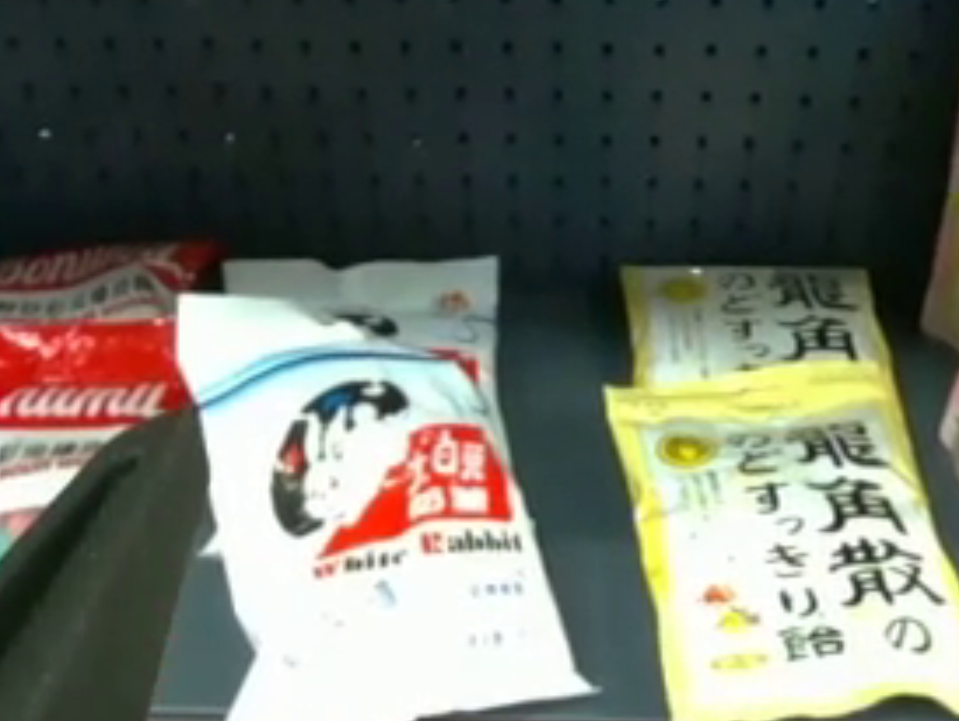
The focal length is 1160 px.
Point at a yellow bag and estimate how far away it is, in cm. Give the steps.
Pixel: (817, 624)
Edges: (649, 584), (931, 528)
Span in pixels = sqrt((931 - 649)^2 + (584 - 528)^2) = 288 px
Actual span ≈ 11.3 cm
Distance from the camera = focal length * actual span / span in pixels = 1160 * 11.3 / 288 = 45.5 cm
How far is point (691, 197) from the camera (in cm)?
55.4
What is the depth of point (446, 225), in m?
0.570
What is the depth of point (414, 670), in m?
0.395
